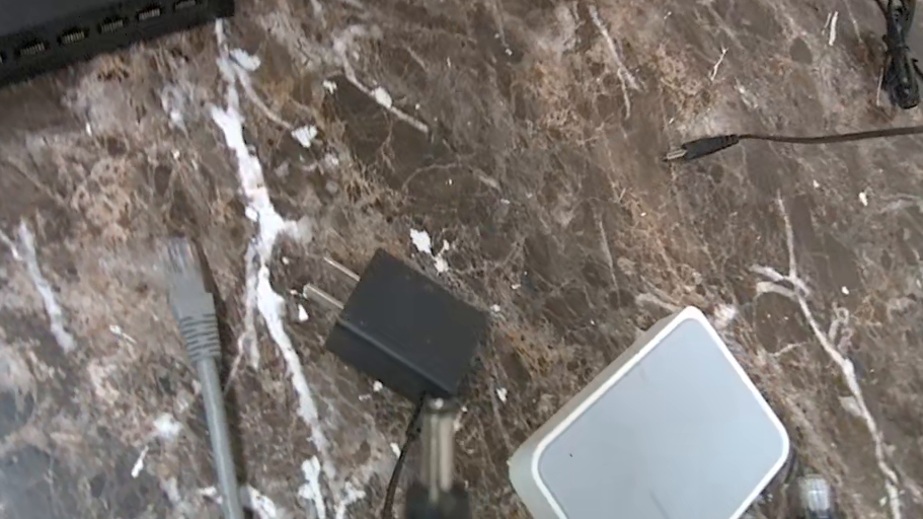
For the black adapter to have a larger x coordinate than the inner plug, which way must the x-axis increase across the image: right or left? Right
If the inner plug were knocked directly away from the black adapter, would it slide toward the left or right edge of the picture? Left
